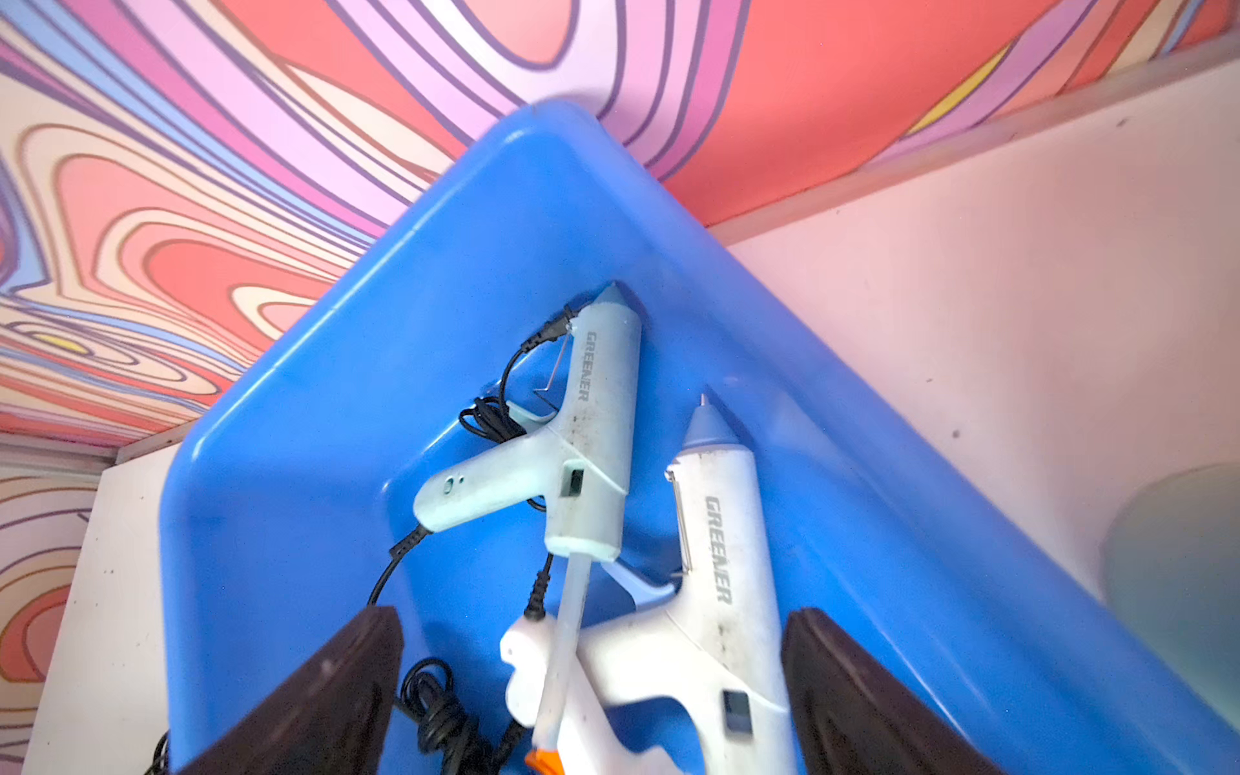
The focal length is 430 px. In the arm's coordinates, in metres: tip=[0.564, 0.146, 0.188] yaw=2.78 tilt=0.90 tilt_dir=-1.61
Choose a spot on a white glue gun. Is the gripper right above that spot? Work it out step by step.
White glue gun: pixel (695, 650)
Where the gripper would land: (699, 601)
Error right in the image ~ -0.003 m
Error up in the image ~ -0.019 m
Image right, in the arm's axes = (cos(yaw), sin(yaw)) = (cos(2.78), sin(2.78)) = (-0.935, 0.354)
Image up, in the arm's axes = (-sin(yaw), cos(yaw)) = (-0.354, -0.935)
Move = error right * image right + error up * image up = -0.003 * (-0.935, 0.354) + (-0.019) * (-0.354, -0.935) = (0.010, 0.017) m
Goal = tip + move = (0.564, 0.146) + (0.010, 0.017) = (0.574, 0.163) m
Distance to move = sqrt(0.010**2 + 0.017**2) = 0.01972 m
Lined up (within 0.02 m)? 0.01972 < 0.02, so yes
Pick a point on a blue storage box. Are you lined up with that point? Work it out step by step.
Blue storage box: pixel (307, 458)
Where the gripper would land: (699, 601)
Error right in the image ~ -0.255 m
Error up in the image ~ 0.077 m
Image right, in the arm's axes = (cos(yaw), sin(yaw)) = (cos(2.78), sin(2.78)) = (-0.935, 0.354)
Image up, in the arm's axes = (-sin(yaw), cos(yaw)) = (-0.354, -0.935)
Move = error right * image right + error up * image up = -0.255 * (-0.935, 0.354) + 0.077 * (-0.354, -0.935) = (0.211, -0.162) m
Goal = tip + move = (0.564, 0.146) + (0.211, -0.162) = (0.775, -0.016) m
Distance to move = sqrt(0.211**2 + (-0.162)**2) = 0.266 m
Lined up (within 0.02 m)? 0.266 >= 0.02, so no
